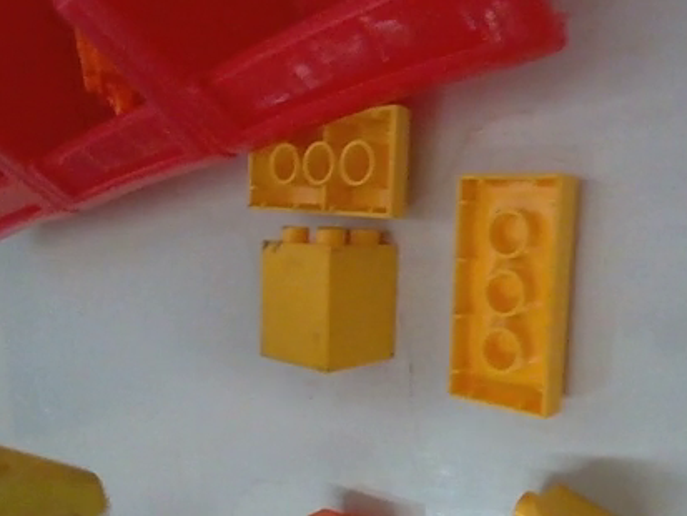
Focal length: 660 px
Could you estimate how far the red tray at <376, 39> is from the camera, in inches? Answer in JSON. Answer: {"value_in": 6.6}
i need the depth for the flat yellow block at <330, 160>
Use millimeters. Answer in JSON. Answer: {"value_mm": 213}
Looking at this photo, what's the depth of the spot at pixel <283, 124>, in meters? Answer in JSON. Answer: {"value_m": 0.203}
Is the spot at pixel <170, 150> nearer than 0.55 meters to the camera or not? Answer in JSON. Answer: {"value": true}
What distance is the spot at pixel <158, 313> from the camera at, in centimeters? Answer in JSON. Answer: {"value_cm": 32.0}
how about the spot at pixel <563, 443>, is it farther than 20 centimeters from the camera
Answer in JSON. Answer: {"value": false}
